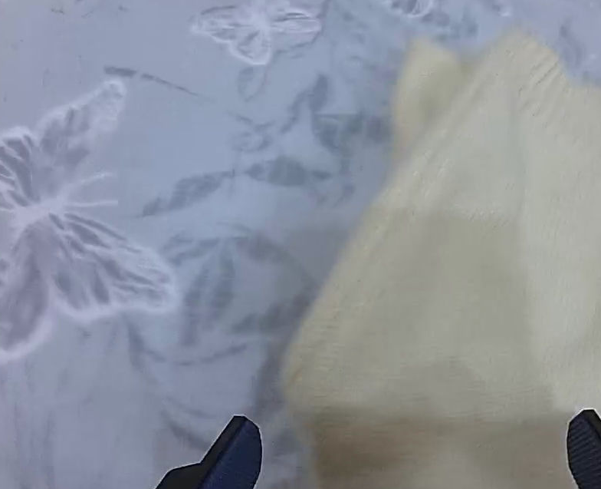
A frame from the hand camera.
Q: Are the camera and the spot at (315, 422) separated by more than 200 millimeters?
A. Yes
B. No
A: B. No
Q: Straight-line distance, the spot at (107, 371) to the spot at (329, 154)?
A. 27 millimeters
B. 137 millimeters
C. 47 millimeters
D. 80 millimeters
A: B. 137 millimeters
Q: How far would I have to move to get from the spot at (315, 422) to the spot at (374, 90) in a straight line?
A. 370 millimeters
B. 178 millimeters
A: B. 178 millimeters
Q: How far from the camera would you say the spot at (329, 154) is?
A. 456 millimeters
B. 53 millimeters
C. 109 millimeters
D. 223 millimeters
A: D. 223 millimeters
